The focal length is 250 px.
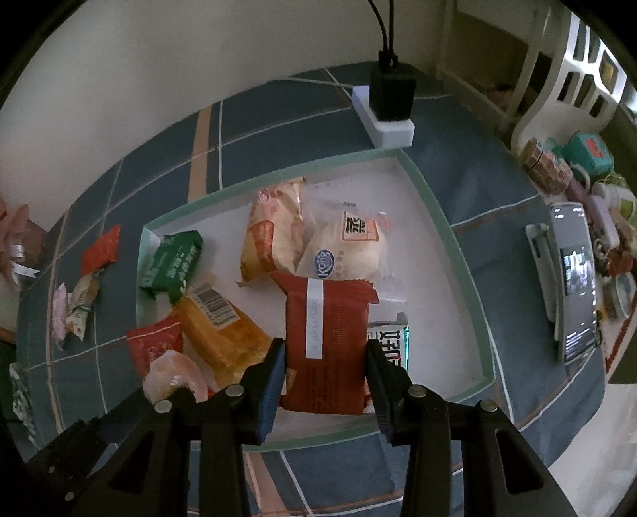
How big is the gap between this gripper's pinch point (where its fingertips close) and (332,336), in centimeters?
2.1

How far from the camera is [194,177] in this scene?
27.1cm

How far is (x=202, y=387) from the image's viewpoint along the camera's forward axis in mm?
137

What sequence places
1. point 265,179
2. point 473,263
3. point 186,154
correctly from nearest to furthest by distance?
1. point 473,263
2. point 265,179
3. point 186,154

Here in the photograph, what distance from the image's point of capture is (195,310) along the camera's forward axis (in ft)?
0.528

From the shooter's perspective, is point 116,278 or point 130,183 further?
point 130,183

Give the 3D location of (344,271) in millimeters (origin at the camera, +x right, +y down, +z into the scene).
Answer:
(14, -5, 154)

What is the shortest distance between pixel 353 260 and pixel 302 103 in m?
0.297

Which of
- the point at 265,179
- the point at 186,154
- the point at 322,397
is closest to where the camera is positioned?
the point at 322,397

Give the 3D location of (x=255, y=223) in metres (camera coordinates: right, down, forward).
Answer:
(-0.052, -0.045, 0.185)

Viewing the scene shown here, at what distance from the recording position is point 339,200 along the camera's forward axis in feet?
0.756

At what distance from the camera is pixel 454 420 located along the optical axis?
0.065 metres

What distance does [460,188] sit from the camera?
224 mm

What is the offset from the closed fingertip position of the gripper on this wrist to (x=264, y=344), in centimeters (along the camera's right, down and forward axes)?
(-4.3, 1.2, 4.3)

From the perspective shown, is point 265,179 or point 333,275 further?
point 265,179

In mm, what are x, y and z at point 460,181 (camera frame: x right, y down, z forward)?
(157, -111, 227)

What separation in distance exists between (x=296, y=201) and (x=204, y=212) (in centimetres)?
11.2

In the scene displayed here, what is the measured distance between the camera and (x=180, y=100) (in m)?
0.303

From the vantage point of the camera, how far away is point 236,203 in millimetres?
237

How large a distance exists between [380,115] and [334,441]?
31.3cm

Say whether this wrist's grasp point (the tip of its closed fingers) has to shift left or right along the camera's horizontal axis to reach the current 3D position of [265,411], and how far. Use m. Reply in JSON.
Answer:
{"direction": "left", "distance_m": 0.020}

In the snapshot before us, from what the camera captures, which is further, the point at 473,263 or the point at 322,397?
the point at 473,263

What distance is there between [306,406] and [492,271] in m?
0.204

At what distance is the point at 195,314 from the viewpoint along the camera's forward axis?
16.0 cm

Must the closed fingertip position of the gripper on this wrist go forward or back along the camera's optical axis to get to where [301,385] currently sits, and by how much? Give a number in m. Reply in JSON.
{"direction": "back", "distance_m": 0.021}

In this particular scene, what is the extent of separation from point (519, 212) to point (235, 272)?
0.321 m

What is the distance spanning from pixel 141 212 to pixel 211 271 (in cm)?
18.0
